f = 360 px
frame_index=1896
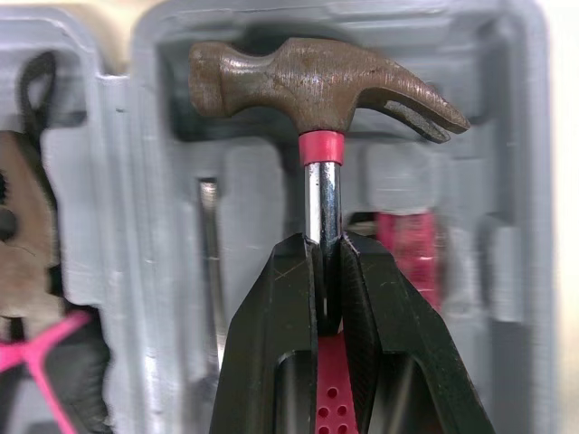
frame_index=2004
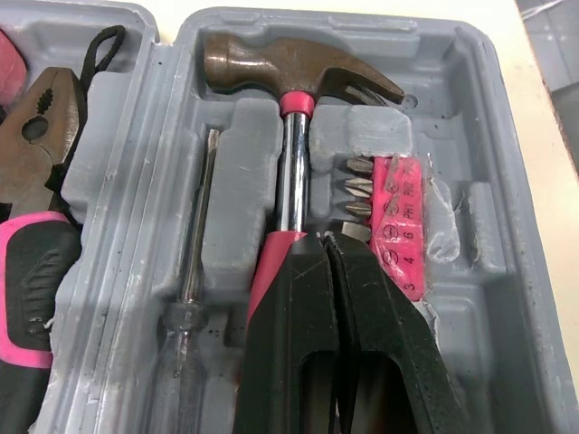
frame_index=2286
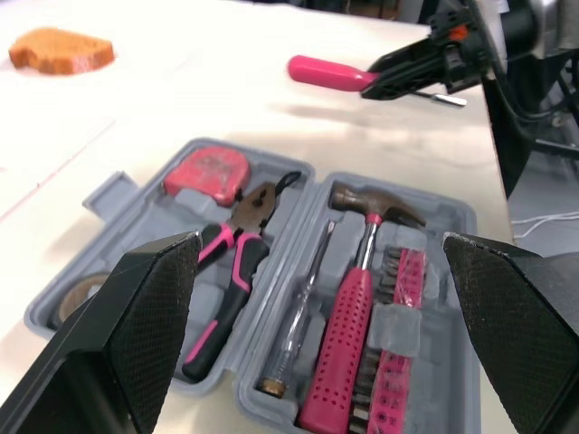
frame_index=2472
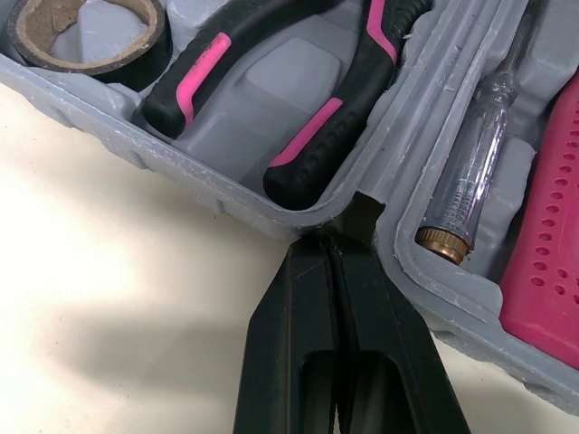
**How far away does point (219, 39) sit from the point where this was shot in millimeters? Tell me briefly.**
Seen from the camera, point (219, 39) lies at a depth of 98mm.

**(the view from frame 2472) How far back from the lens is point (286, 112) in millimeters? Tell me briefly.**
Looking through the camera, point (286, 112) is about 103mm away.

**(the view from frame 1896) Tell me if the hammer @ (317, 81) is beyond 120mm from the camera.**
no

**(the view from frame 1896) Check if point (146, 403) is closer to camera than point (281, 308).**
no

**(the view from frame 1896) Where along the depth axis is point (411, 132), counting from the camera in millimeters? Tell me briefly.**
Along the camera's viewing axis, point (411, 132) is 107mm out.

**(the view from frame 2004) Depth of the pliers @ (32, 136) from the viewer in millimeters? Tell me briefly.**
The pliers @ (32, 136) has a depth from the camera of 115mm.

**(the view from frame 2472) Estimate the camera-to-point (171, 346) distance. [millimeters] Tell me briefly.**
The range from the camera to point (171, 346) is 84mm.

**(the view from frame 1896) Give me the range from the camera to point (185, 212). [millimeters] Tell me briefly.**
Point (185, 212) sits 104mm from the camera.

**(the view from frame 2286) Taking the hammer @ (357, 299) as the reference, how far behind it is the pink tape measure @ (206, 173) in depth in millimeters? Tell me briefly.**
Subtracting the depth of the hammer @ (357, 299) from that of the pink tape measure @ (206, 173) gives 71mm.

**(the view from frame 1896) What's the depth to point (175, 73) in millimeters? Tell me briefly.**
The camera sees point (175, 73) at a depth of 100mm.

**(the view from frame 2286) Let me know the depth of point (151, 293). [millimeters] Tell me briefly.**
Point (151, 293) lies at roughly 68mm from the camera.

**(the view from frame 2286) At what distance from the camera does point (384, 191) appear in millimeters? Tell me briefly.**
The range from the camera to point (384, 191) is 286mm.

